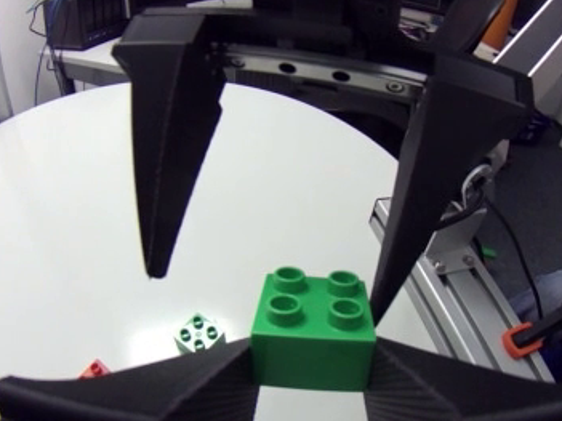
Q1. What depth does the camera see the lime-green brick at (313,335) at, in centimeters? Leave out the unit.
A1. 9.2

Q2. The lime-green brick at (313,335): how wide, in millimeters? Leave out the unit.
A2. 32

